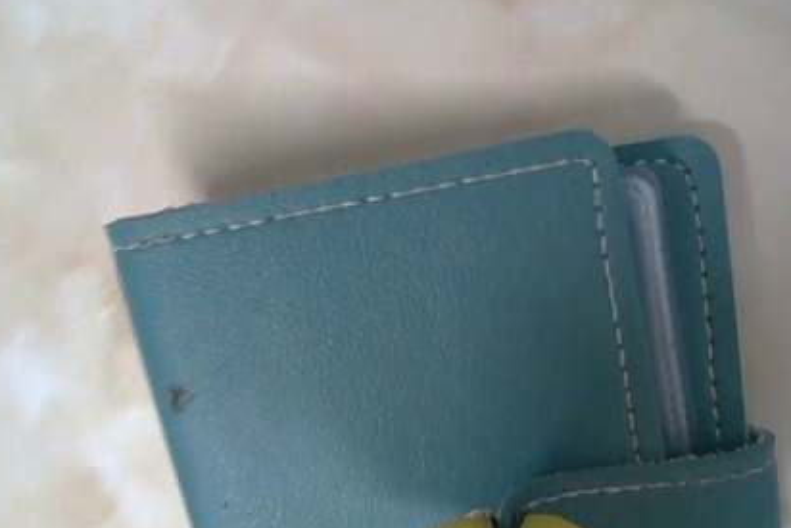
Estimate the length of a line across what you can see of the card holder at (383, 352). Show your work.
True size ≈ 7.6 cm
Edges: (175, 461), (726, 352)
Size in the image = √((726 − 175)² + (461 − 352)²) = 562 px
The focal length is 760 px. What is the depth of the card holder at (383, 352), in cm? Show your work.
Depth = focal length × true size / size in the image = 760 × 7.6 / 562 = 10.3 cm
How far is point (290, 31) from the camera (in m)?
0.107
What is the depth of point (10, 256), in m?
0.124
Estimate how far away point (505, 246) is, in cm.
9.3
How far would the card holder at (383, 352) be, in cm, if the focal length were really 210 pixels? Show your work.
Depth = focal length × true size / size in the image = 210 × 7.6 / 562 = 2.8 cm
